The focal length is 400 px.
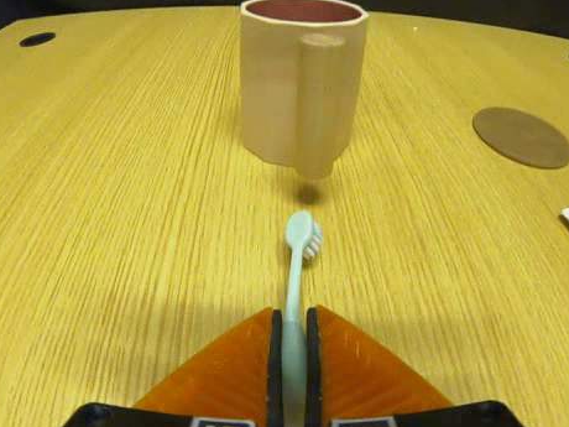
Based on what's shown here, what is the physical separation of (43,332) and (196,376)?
0.305 feet

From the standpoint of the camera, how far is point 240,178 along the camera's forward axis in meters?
0.229

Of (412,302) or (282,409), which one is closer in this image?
(282,409)

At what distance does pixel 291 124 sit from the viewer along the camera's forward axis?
8.56 inches

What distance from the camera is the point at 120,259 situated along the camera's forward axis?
0.596 ft

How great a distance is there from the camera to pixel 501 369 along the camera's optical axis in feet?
0.471

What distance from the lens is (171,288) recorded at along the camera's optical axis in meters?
0.172

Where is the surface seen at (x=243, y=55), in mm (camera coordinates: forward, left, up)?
(208, 25, 102)

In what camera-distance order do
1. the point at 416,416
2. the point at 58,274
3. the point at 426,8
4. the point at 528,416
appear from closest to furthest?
1. the point at 416,416
2. the point at 528,416
3. the point at 58,274
4. the point at 426,8

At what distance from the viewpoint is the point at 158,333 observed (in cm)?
15.5

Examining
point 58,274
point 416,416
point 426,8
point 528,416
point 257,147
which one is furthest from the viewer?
point 426,8

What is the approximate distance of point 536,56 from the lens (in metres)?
0.427

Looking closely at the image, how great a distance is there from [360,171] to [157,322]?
153 millimetres

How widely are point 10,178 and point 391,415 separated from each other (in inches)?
10.12

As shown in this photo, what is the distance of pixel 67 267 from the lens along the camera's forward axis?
174 millimetres

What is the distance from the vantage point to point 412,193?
0.224m

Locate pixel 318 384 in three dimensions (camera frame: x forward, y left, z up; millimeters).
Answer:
(99, -9, -53)

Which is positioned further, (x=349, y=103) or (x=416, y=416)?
(x=349, y=103)

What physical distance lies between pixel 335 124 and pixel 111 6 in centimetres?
53.6

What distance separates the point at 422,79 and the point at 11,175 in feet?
1.176

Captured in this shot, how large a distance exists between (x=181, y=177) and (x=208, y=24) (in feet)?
1.078

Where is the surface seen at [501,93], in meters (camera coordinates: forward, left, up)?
(0.331, -0.215, 0.127)

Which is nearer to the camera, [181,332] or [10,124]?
[181,332]
